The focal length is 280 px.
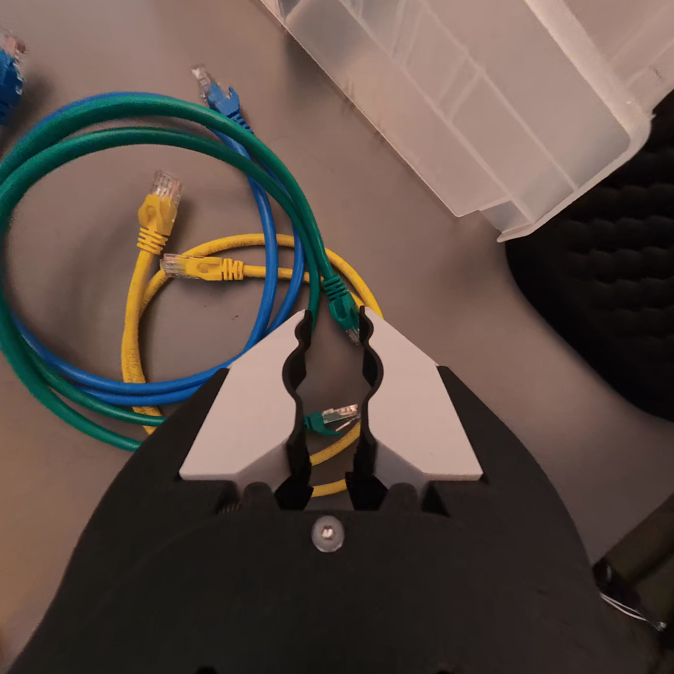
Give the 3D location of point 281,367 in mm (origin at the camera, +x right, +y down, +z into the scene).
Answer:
(-19, 10, 95)

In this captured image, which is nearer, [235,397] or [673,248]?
[235,397]

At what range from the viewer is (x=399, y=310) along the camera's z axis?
0.545 feet

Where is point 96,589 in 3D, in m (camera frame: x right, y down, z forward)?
(-0.040, 0.042, 0.047)

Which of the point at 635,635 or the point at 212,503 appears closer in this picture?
the point at 212,503

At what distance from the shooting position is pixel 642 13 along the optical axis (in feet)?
0.486

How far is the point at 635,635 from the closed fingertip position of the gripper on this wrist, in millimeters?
344

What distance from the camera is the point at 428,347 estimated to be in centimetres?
17.0

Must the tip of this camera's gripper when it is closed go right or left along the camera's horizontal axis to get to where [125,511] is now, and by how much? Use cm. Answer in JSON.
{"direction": "left", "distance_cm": 4.2}

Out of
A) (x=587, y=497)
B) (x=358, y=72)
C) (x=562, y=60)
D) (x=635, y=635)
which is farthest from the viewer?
(x=635, y=635)

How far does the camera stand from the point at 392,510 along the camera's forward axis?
5.6 centimetres

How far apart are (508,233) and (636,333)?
0.326 feet

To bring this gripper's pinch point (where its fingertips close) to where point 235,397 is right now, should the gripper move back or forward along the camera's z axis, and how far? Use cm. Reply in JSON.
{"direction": "back", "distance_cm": 6.9}

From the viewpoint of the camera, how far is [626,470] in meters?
0.184

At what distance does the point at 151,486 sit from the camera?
61mm

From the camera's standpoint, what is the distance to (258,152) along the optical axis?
13.0cm

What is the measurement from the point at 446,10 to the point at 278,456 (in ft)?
0.396

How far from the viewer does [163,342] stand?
16.3 centimetres

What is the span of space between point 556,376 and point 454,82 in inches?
6.58

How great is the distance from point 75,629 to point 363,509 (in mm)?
160

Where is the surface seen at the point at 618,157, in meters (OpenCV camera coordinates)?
(0.067, -0.043, 0.067)

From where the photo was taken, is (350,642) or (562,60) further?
(562,60)

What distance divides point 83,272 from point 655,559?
18.81 inches

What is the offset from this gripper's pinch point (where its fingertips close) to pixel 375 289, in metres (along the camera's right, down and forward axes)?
(0.023, -0.013, 0.011)

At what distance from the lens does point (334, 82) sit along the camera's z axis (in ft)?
0.487

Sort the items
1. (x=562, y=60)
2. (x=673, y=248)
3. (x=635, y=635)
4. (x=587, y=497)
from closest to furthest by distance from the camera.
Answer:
(x=562, y=60) < (x=673, y=248) < (x=587, y=497) < (x=635, y=635)

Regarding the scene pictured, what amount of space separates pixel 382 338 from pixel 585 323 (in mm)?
126
